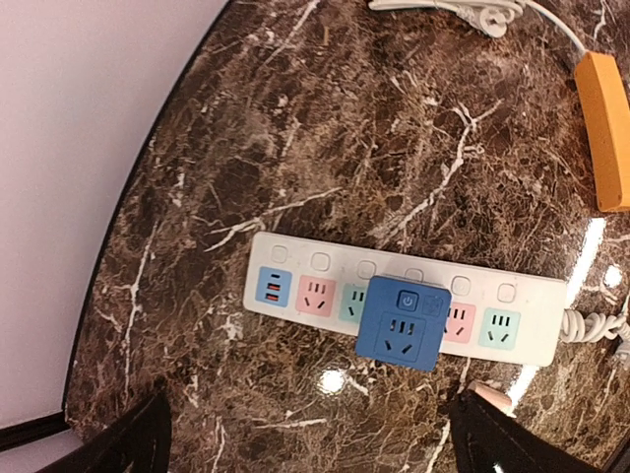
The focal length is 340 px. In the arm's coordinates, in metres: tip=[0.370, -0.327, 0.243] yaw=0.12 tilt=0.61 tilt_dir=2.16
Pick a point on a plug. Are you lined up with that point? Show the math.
Plug: at (404, 320)
Spot straight below the gripper: (374, 336)
Offset right in the picture ~ 0.020 m
Offset up in the picture ~ 0.011 m
Picture right, in the arm's axes = (cos(yaw), sin(yaw)) = (cos(0.12), sin(0.12)) = (0.993, 0.120)
Picture up, in the arm's axes = (-sin(yaw), cos(yaw)) = (-0.120, 0.993)
Move = offset right * picture right + offset up * picture up = 0.020 * (0.993, 0.120) + 0.011 * (-0.120, 0.993) = (0.019, 0.013) m
New position = tip + move = (0.370, -0.327) + (0.019, 0.013) = (0.389, -0.314) m
Distance to move = sqrt(0.019**2 + 0.013**2) = 0.023 m
Lined up (within 0.02 m)? 0.023 >= 0.02, so no
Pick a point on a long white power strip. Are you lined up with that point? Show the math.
Long white power strip: at (305, 281)
Spot straight below the gripper: (374, 336)
Offset right in the picture ~ -0.070 m
Offset up in the picture ~ 0.040 m
Picture right, in the arm's axes = (cos(yaw), sin(yaw)) = (cos(0.12), sin(0.12)) = (0.993, 0.120)
Picture up, in the arm's axes = (-sin(yaw), cos(yaw)) = (-0.120, 0.993)
Move = offset right * picture right + offset up * picture up = -0.070 * (0.993, 0.120) + 0.040 * (-0.120, 0.993) = (-0.074, 0.031) m
New position = tip + move = (0.370, -0.327) + (-0.074, 0.031) = (0.296, -0.296) m
Distance to move = sqrt((-0.074)**2 + 0.031**2) = 0.080 m
Lined up (within 0.02 m)? 0.080 >= 0.02, so no
